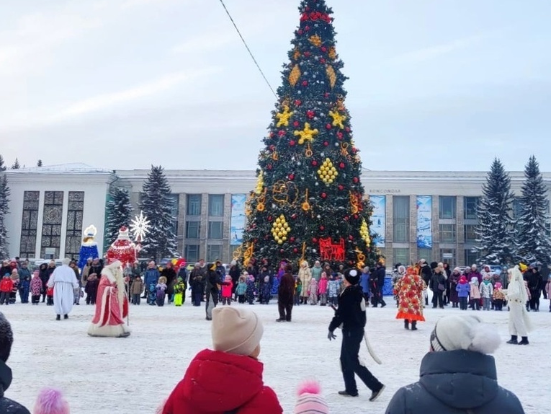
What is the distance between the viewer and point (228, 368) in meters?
2.59

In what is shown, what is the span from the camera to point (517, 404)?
8.49 ft

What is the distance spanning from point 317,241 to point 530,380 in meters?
17.1

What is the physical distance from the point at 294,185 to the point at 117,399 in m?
19.0

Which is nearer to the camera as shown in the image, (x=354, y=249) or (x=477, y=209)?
(x=354, y=249)

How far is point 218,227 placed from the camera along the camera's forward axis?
229 feet

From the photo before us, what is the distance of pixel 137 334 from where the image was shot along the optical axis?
14.2 metres

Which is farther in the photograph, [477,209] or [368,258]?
[477,209]

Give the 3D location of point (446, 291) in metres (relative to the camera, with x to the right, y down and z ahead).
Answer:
(6.74, 3.29, 26.26)

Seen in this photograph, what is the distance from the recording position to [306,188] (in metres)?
25.9

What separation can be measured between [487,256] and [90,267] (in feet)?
121

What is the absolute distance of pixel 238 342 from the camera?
8.80 ft

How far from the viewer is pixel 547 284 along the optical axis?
2446 centimetres

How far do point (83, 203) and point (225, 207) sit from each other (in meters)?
14.4

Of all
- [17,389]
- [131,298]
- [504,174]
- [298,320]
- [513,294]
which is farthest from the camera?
[504,174]

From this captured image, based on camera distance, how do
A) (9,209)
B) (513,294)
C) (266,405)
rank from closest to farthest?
(266,405), (513,294), (9,209)

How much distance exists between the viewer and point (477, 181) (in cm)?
6583

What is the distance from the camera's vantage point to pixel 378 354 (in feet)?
37.7

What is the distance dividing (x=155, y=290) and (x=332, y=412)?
61.2 ft

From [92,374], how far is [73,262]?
12.5 m

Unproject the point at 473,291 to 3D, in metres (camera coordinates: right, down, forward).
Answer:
(7.24, 3.06, 24.45)

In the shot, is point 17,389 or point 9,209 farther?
point 9,209

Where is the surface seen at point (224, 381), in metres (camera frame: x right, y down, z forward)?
(-0.20, 0.66, 2.56)
